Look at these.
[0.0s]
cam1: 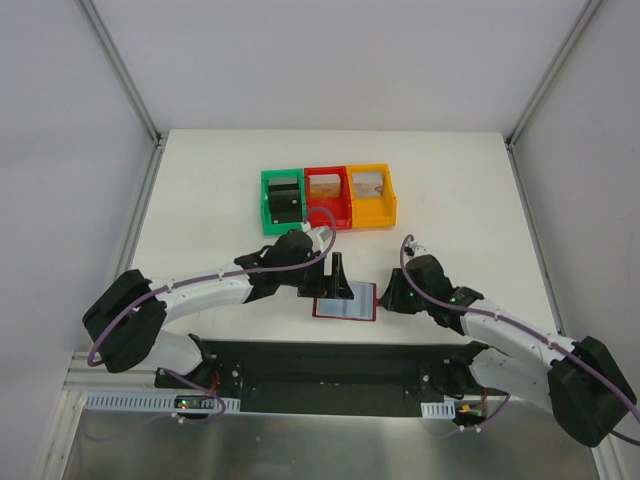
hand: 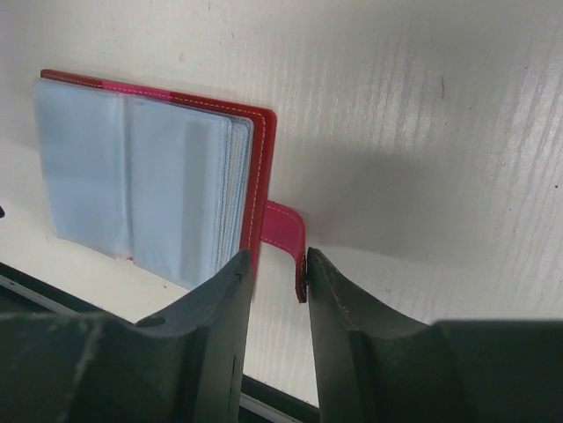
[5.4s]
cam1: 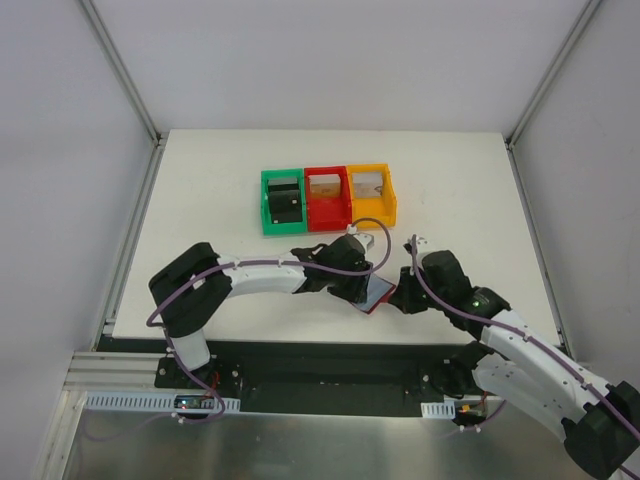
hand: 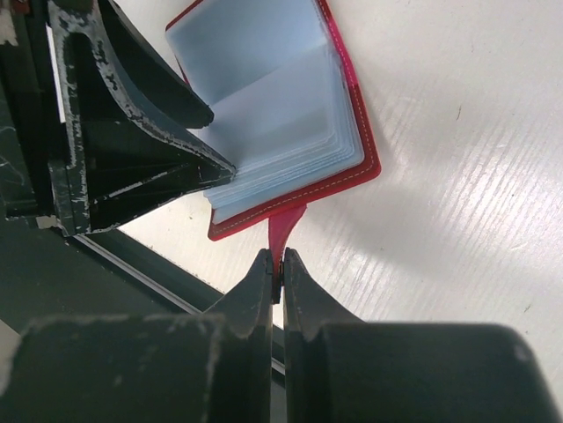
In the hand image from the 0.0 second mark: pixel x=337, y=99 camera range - 13.5 cm
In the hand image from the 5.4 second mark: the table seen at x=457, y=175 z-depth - 18.0 cm
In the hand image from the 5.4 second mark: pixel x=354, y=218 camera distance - 20.4 cm
